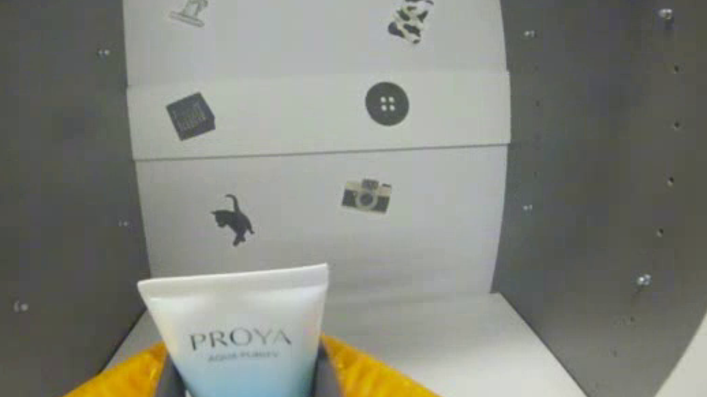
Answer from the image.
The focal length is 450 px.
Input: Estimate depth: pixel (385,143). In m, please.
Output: 0.417 metres.
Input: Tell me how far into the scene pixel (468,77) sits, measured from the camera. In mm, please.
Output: 411 millimetres.
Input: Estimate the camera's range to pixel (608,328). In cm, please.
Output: 26.6 centimetres.
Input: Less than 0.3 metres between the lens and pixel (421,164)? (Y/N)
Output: N.
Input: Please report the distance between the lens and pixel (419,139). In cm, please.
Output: 42.1 centimetres.
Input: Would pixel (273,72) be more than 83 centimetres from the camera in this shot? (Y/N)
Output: N.
